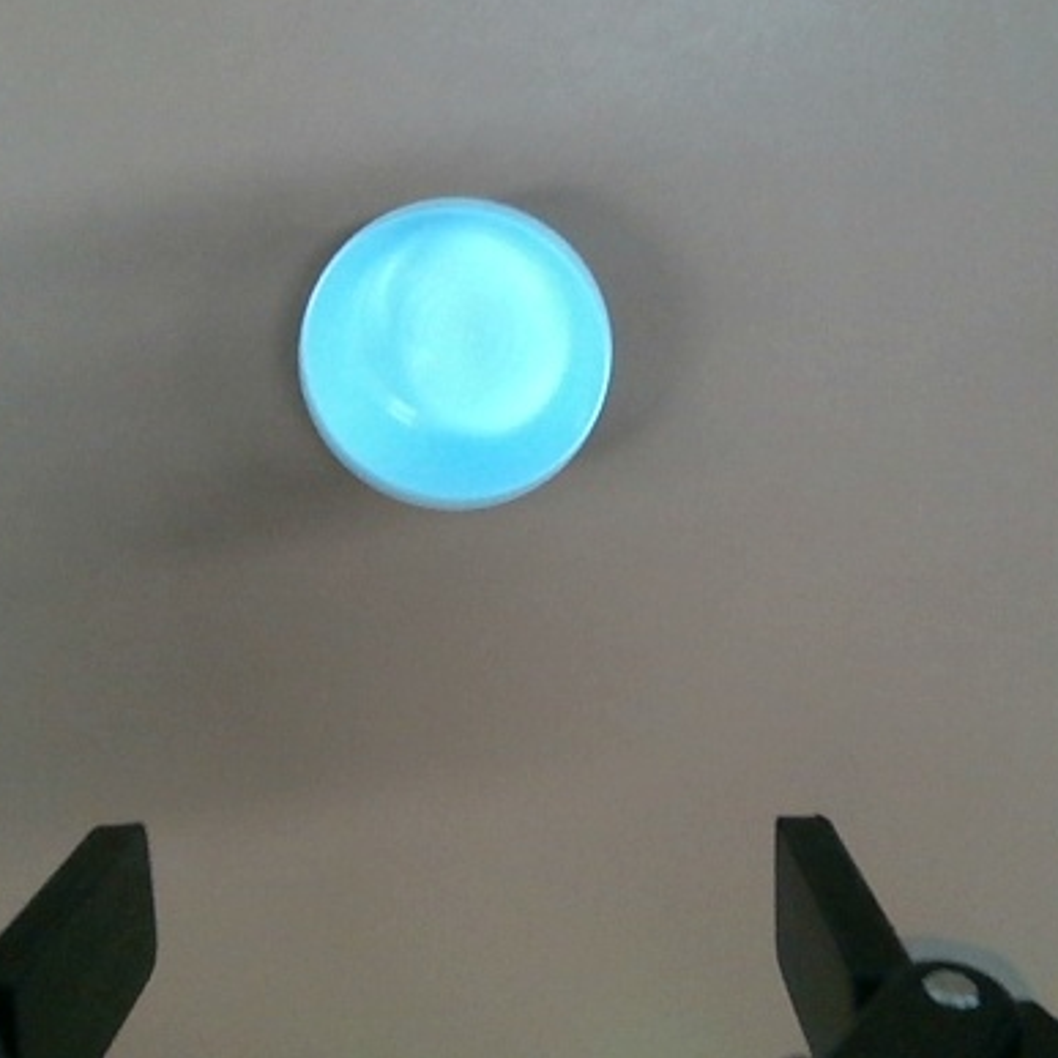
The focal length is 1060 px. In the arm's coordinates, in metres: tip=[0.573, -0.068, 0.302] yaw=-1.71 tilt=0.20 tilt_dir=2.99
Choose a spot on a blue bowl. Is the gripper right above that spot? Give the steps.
Blue bowl: at (455, 348)
Going straight down, the gripper lands at: (502, 368)
Gap right in the image ~ -0.020 m
Gap up in the image ~ 0.009 m
Image right, in the arm's axes = (cos(yaw), sin(yaw)) = (cos(-1.71), sin(-1.71)) = (-0.139, -0.990)
Image up, in the arm's axes = (-sin(yaw), cos(yaw)) = (0.990, -0.139)
Move = gap right * image right + gap up * image up = -0.020 * (-0.139, -0.990) + 0.009 * (0.990, -0.139) = (0.012, 0.019) m
New position = tip + move = (0.573, -0.068) + (0.012, 0.019) = (0.585, -0.049) m
Distance to move = sqrt(0.012**2 + 0.019**2) = 0.022 m
Lined up (within 0.02 m)? 0.022 >= 0.02, so no
